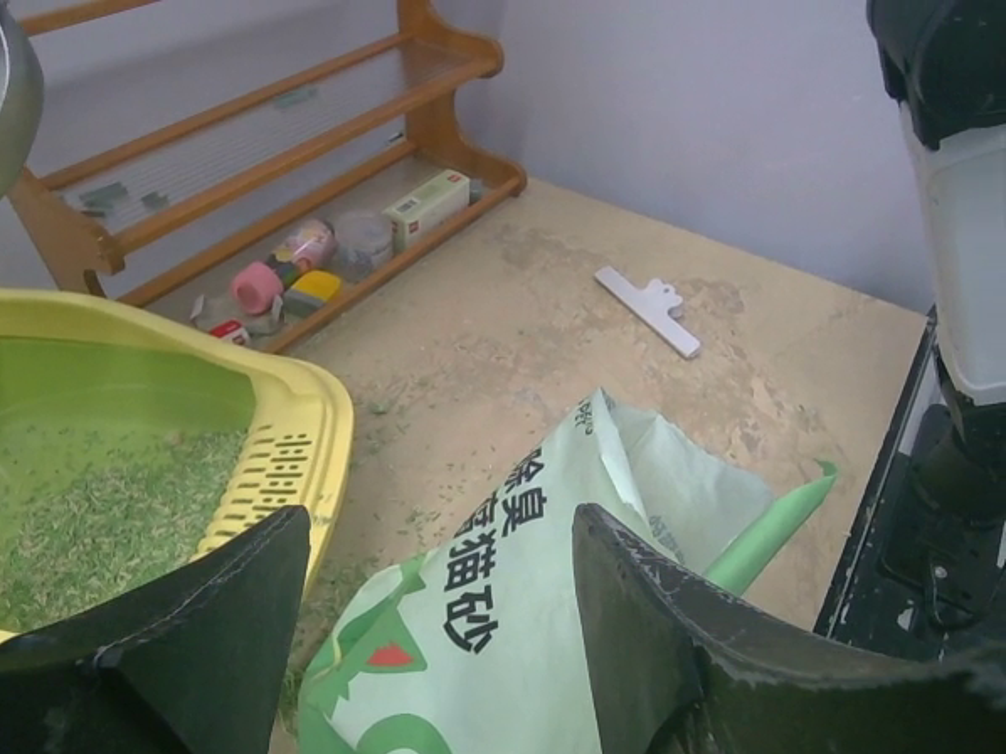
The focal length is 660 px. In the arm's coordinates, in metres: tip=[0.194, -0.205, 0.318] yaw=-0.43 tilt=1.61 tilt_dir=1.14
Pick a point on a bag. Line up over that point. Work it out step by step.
Bag: at (446, 690)
Where the gripper would land: (455, 738)
Error right in the picture ≈ -0.004 m
Error up in the picture ≈ 0.019 m
Picture right, in the arm's axes = (cos(yaw), sin(yaw)) = (cos(-0.43), sin(-0.43)) = (0.909, -0.417)
Picture up, in the arm's axes = (-sin(yaw), cos(yaw)) = (0.417, 0.909)
Move = error right · picture right + error up · picture up = -0.004 · (0.909, -0.417) + 0.019 · (0.417, 0.909) = (0.004, 0.019) m
New position = tip + move = (0.194, -0.205) + (0.004, 0.019) = (0.198, -0.186) m
Length of the move = √(0.004² + 0.019²) = 0.019 m
Lined up before the move (within 0.02 m)? 0.019 < 0.02, so yes
